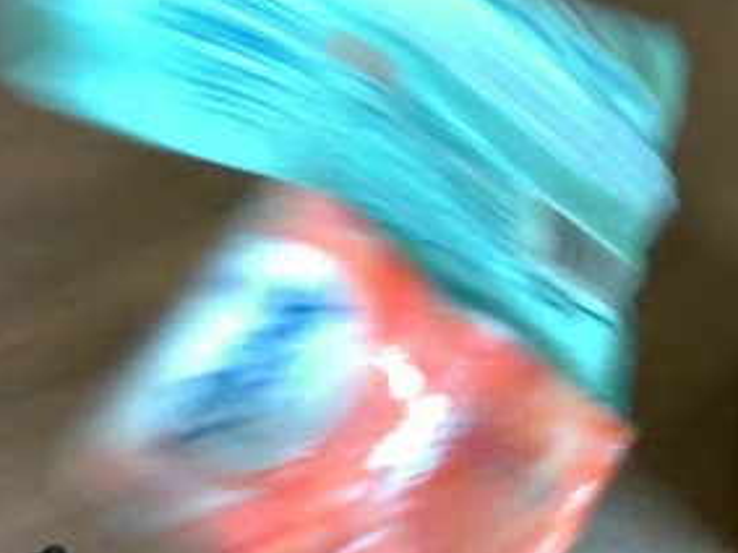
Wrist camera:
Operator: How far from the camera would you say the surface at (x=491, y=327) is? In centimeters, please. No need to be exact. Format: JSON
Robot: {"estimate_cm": 15}
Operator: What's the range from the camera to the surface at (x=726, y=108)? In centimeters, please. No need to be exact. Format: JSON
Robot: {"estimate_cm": 22}
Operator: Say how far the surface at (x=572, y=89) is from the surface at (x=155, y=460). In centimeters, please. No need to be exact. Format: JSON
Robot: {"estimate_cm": 10}
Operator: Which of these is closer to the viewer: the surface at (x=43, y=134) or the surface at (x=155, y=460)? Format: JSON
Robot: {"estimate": "surface at (x=155, y=460)"}
